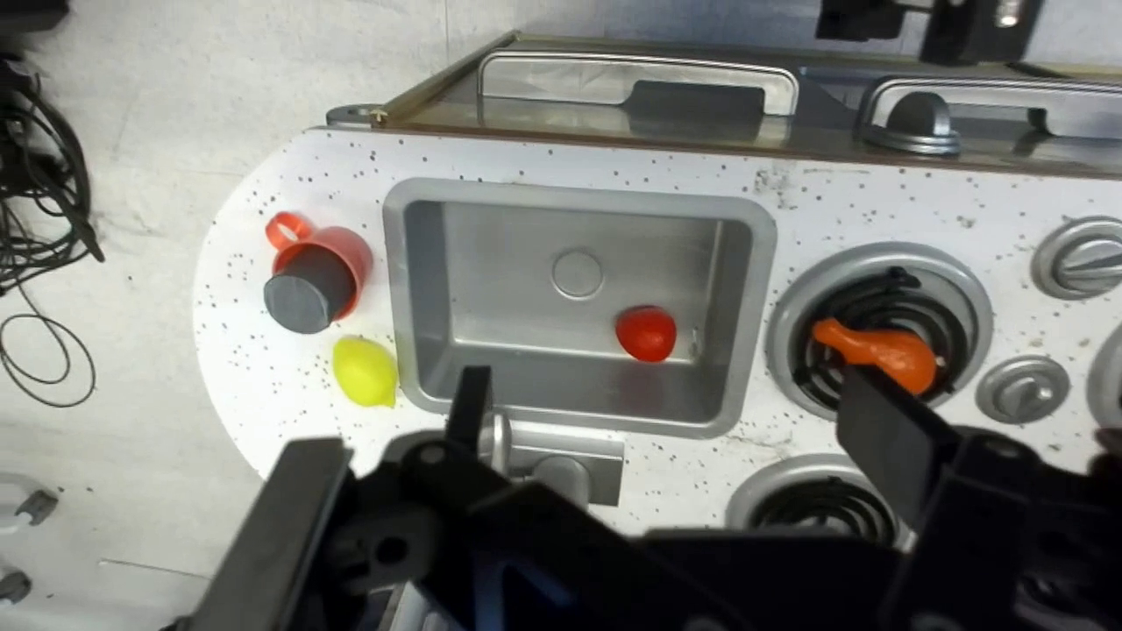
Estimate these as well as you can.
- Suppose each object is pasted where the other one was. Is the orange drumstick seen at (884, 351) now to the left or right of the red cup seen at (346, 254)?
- Left.
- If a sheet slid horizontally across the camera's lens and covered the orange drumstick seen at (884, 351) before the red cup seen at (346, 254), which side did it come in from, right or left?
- Right.
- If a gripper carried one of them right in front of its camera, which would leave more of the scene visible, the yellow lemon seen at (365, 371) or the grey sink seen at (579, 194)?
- The yellow lemon.
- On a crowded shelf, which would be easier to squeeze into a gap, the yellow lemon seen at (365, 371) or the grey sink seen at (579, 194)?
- The yellow lemon.
